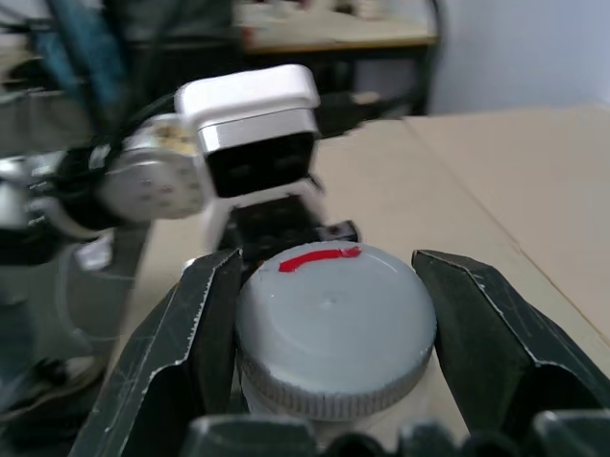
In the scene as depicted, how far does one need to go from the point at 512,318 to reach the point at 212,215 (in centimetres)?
12.4

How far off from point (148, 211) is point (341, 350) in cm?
21.6

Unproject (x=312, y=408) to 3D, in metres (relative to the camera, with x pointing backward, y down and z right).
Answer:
(-0.073, 0.035, 0.001)

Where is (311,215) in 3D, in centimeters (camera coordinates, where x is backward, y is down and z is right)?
(-16.4, -0.6, 0.3)

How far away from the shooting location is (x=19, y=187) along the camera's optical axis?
0.260 meters

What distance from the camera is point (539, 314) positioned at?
0.216ft

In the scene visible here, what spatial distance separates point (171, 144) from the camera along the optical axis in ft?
0.755

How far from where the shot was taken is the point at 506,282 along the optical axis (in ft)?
0.238

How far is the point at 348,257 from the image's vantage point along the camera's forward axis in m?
0.102

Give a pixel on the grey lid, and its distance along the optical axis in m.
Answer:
[334,324], 0.083 m

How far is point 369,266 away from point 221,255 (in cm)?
3.8

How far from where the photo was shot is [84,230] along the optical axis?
0.878ft

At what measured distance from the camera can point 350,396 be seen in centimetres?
7.1

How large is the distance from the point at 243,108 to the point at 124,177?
0.466 ft

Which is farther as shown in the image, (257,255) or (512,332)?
(257,255)

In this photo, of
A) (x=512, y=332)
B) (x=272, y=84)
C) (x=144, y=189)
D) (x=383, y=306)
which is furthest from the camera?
(x=144, y=189)

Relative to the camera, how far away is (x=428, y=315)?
0.281 feet

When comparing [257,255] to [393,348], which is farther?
[257,255]
